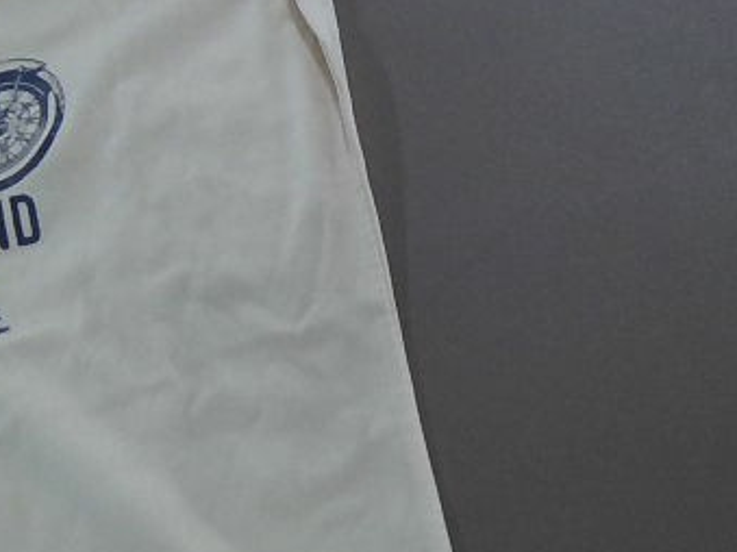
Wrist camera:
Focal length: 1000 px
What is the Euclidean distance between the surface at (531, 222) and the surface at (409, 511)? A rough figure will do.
Measured in 3D, the distance from the surface at (531, 222) to the surface at (409, 511) is 9 cm.
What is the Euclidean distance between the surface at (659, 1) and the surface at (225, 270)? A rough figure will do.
Measured in 3D, the distance from the surface at (659, 1) to the surface at (225, 270) is 17 cm.
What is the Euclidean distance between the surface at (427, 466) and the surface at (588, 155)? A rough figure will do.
Measured in 3D, the distance from the surface at (427, 466) to the surface at (588, 155) is 11 cm.
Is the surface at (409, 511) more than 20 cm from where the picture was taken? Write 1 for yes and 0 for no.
1
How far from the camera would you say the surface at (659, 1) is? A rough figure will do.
The camera sees the surface at (659, 1) at a depth of 32 cm.
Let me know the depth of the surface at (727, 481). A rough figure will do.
The z-distance from the camera to the surface at (727, 481) is 27 cm.
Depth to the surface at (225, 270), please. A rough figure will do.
As far as I can tell, the surface at (225, 270) is 33 cm from the camera.
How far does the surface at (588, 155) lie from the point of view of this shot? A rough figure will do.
From the viewpoint of this photo, the surface at (588, 155) is 31 cm away.
